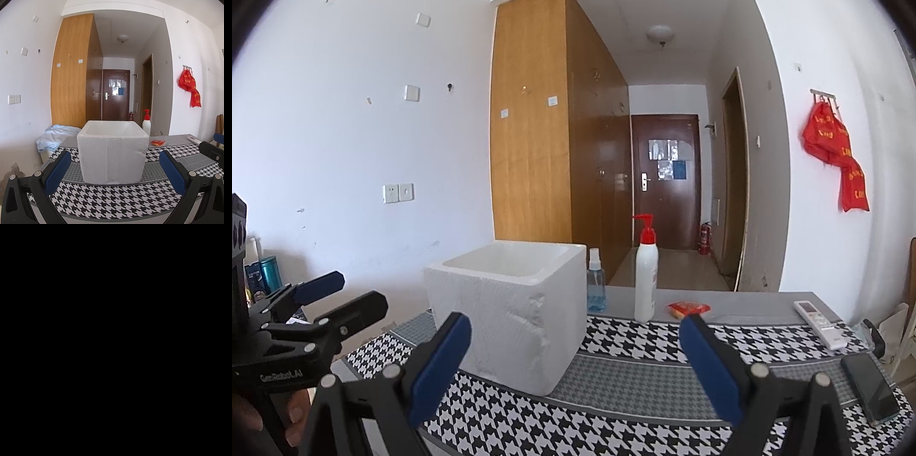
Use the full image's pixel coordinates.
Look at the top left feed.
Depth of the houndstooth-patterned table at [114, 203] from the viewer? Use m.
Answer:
From the viewpoint of this photo, the houndstooth-patterned table at [114, 203] is 0.193 meters away.
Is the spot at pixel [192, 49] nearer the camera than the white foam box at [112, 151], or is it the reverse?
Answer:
Comparing the spot at pixel [192, 49] and the white foam box at [112, 151], the smaller distance from the camera belongs to the white foam box at [112, 151].
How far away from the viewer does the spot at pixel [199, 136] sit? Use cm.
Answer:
Seen from the camera, the spot at pixel [199, 136] lies at a depth of 146.6 centimeters.
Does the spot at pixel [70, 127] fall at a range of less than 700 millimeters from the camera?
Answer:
no
